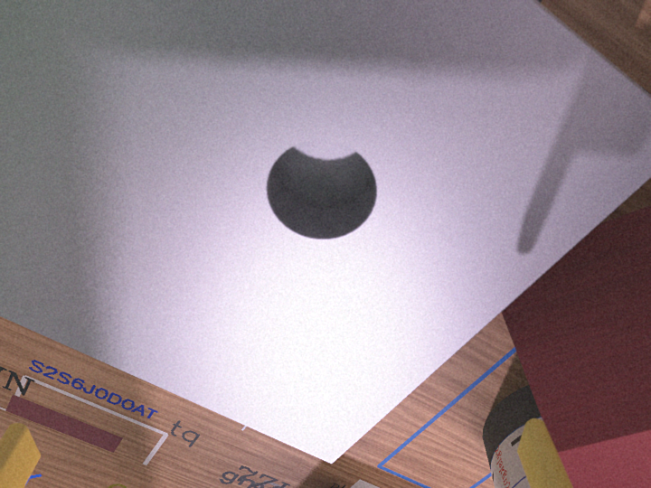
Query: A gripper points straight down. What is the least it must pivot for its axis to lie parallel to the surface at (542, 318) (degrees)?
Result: 0 degrees.
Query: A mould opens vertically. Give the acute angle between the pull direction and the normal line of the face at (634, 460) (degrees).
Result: 0 degrees.
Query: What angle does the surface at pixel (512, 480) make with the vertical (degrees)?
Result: 0 degrees.
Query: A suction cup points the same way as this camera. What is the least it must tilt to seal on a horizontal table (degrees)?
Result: 32 degrees.
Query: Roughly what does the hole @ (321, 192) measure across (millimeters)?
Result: 24mm.
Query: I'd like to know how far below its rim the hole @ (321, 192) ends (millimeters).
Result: 15mm.
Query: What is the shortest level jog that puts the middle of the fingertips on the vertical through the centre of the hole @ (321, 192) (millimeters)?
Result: 39mm.
